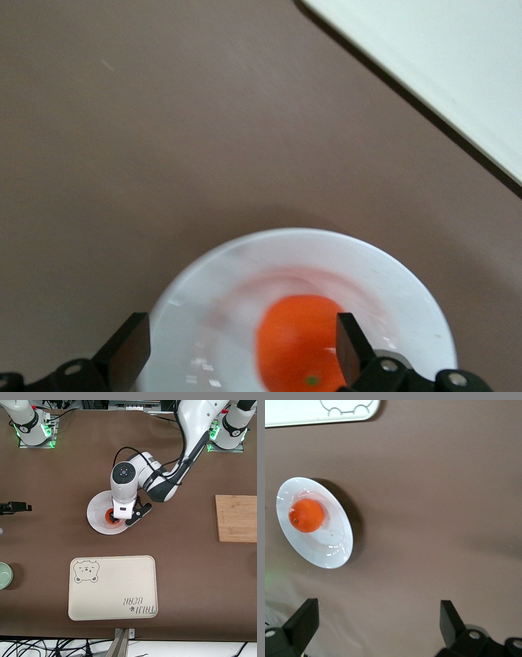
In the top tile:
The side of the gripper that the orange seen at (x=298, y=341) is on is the right.
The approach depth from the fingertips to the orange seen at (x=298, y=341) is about 5.7 cm.
